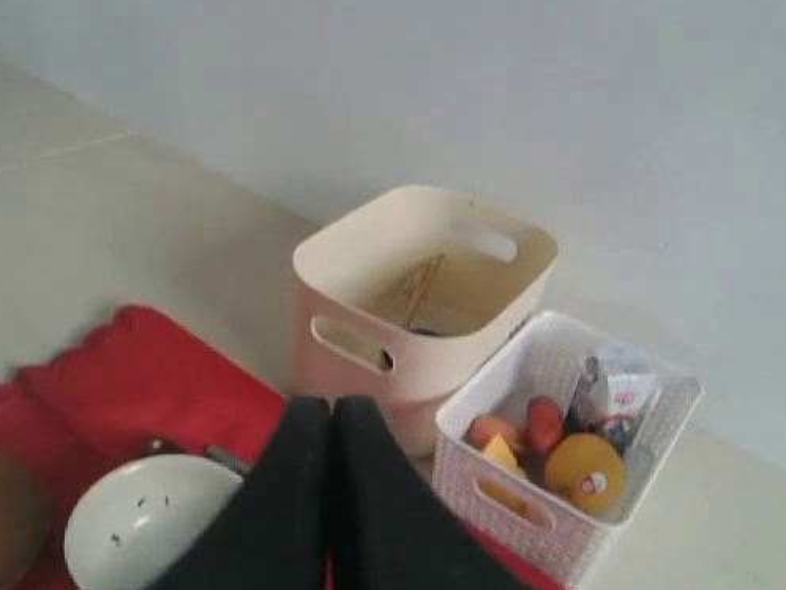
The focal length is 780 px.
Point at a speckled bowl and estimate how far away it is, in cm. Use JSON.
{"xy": [149, 508], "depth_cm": 56.4}
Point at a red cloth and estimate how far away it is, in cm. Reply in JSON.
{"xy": [74, 417], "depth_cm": 64.8}
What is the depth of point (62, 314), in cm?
78.0
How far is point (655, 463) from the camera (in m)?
0.574
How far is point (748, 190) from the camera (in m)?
0.630
